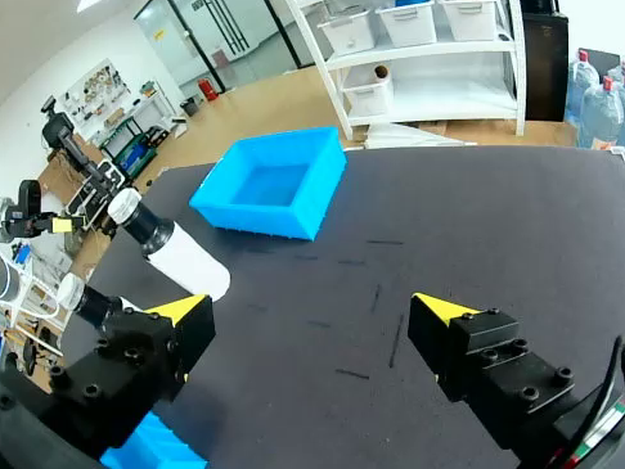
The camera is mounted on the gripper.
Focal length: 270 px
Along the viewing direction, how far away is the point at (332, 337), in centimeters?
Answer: 28.2
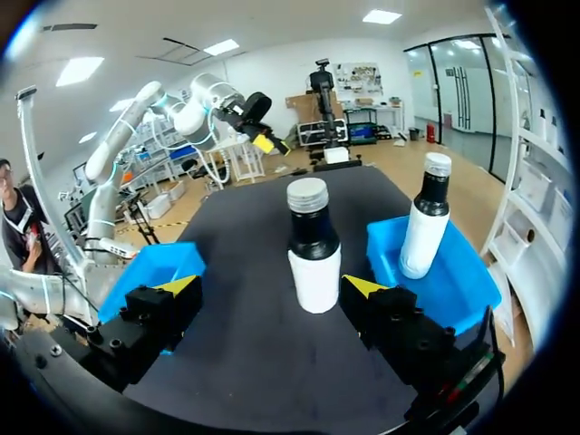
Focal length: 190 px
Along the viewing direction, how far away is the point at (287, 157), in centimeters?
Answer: 362.5
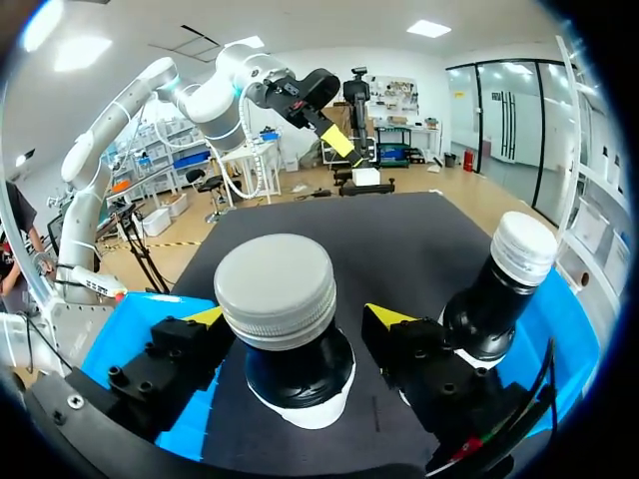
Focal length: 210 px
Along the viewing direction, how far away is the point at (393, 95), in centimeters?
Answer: 332.6
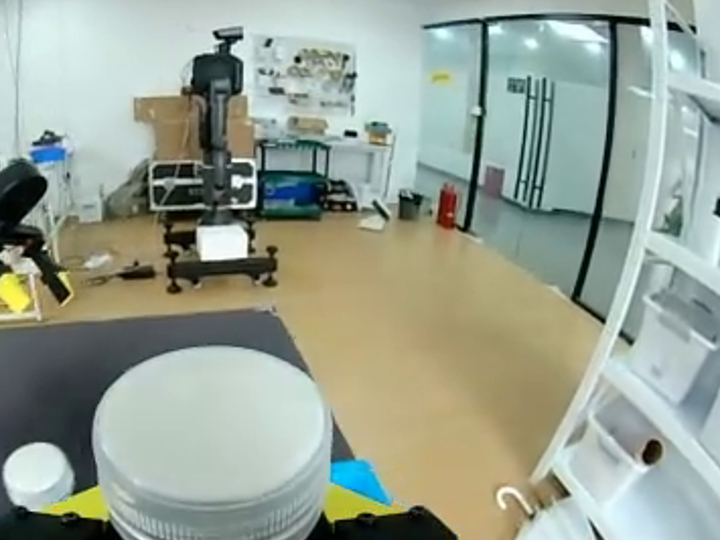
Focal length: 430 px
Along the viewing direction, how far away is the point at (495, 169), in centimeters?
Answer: 402.3
